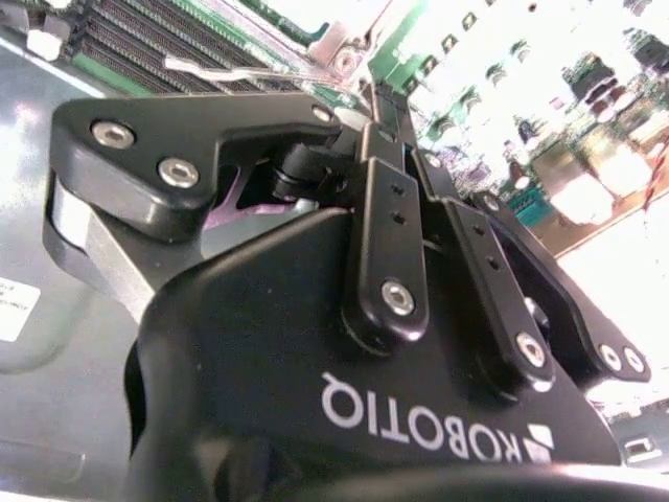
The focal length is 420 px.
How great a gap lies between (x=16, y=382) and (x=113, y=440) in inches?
1.07

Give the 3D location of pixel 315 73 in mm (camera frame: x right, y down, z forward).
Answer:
(-7, -71, 167)

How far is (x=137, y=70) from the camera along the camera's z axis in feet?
0.544

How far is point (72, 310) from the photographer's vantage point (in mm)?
117

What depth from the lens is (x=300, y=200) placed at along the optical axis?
0.108 meters

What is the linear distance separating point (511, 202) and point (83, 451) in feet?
0.674

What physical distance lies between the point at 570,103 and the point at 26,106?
21.4 centimetres

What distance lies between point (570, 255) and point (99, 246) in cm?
19.3

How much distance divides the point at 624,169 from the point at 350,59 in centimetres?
12.1

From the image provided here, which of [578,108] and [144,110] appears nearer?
[144,110]

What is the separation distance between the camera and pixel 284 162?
0.330 feet

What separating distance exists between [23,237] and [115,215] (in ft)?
0.248

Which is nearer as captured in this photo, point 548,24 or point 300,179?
point 300,179

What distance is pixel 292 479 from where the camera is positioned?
0.045 meters

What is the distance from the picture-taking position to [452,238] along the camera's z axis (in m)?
0.090

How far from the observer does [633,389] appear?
0.272 ft

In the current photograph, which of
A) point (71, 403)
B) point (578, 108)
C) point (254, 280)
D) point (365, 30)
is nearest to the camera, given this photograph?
point (254, 280)

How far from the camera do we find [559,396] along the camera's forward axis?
7.3 cm

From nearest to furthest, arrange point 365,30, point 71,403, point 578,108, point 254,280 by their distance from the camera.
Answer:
point 254,280 < point 71,403 < point 365,30 < point 578,108

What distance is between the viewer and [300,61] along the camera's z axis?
0.535 feet

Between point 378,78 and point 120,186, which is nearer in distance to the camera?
point 120,186

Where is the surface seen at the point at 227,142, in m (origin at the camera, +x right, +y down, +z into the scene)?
(-0.021, -0.021, 0.082)

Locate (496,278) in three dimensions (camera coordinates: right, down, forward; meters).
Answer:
(0.031, 0.006, 0.081)
